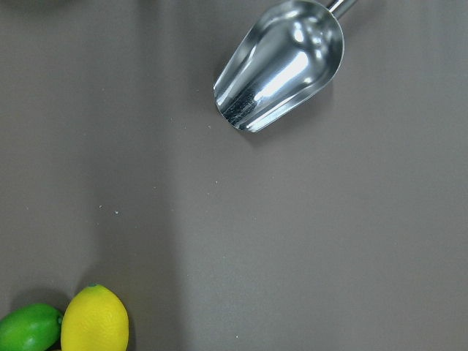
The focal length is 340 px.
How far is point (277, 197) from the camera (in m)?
0.384
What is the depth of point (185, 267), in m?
0.385
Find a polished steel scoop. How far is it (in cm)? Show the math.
Pixel: (281, 66)
Endpoints: (254, 23), (320, 89)
Span in the image = √((320 − 254)² + (89 − 23)²) = 93 px
True span ≈ 9.5 cm
Depth = focal length × true span / span in the image = 340 × 9.5 / 93 = 34.7 cm
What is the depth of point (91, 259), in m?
0.383
